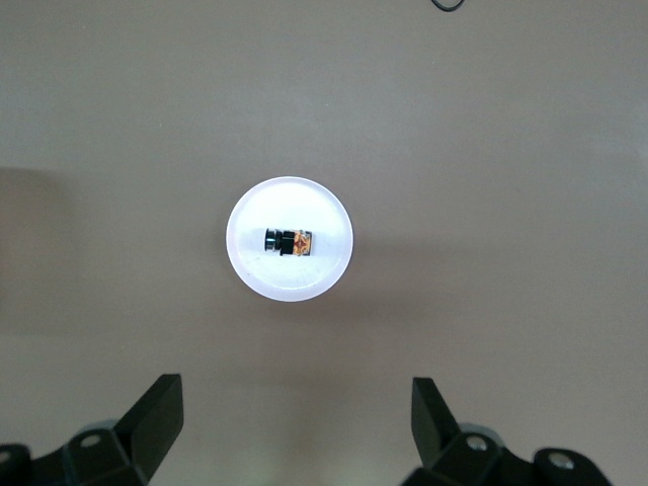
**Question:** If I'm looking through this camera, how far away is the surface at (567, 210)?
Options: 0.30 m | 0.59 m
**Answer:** 0.59 m

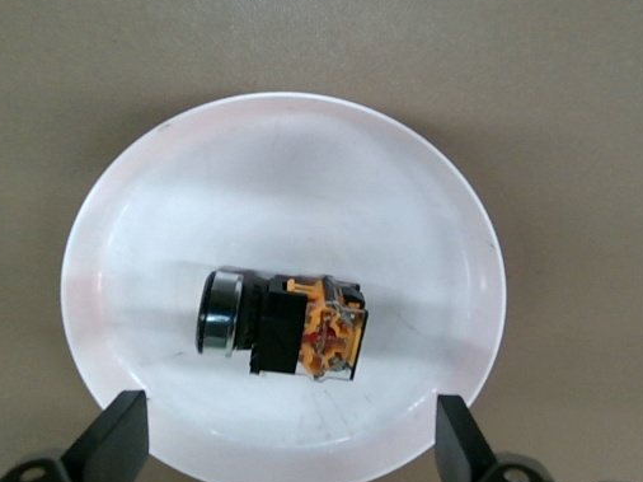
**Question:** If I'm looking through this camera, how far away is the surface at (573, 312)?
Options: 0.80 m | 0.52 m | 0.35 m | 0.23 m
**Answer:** 0.23 m

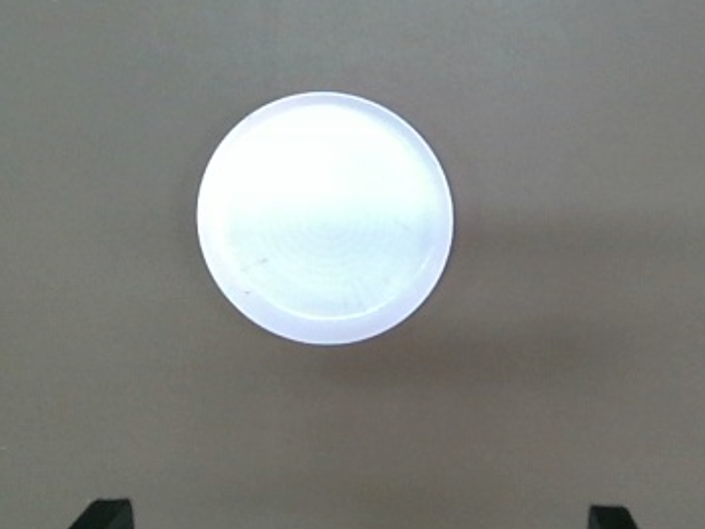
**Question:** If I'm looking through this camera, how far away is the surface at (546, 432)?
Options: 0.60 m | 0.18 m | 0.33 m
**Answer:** 0.60 m

